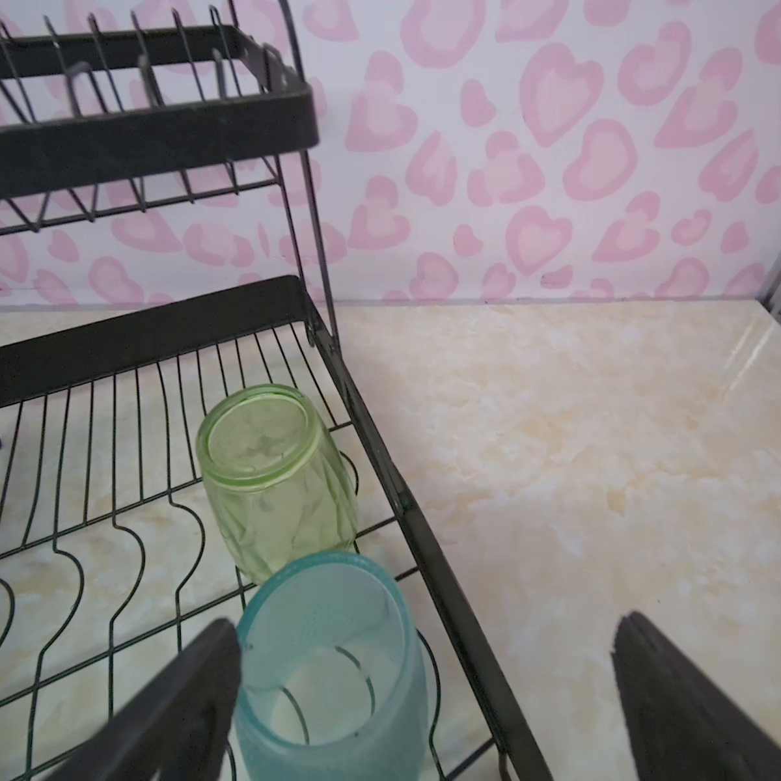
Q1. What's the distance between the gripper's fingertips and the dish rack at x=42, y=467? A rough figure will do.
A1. approximately 39cm

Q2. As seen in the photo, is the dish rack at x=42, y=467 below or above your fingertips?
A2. above

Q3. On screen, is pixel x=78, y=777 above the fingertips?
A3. no

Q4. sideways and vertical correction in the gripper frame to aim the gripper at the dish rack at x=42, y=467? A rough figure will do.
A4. left: 30cm, then down: 11cm

